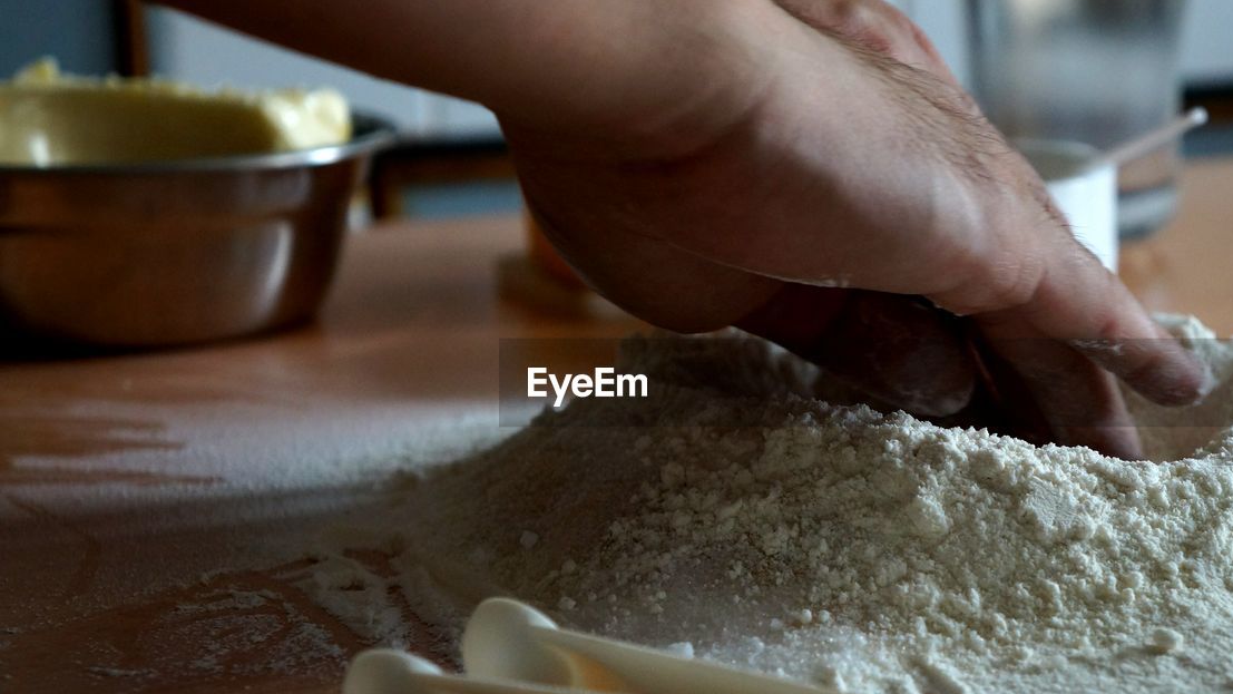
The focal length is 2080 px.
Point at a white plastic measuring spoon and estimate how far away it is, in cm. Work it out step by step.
Pixel: (1154, 138)
Edge pixels: (1095, 164), (1206, 113)
Size in pixels = √((1206 − 1095)² + (164 − 113)²) = 122 px
Real size ≈ 5.0 cm
Distance = focal length × real size ÷ size in pixels = 2080 × 5.0 ÷ 122 = 85.2 cm
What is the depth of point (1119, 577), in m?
0.55
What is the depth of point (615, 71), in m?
0.53
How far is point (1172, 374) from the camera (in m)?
0.62
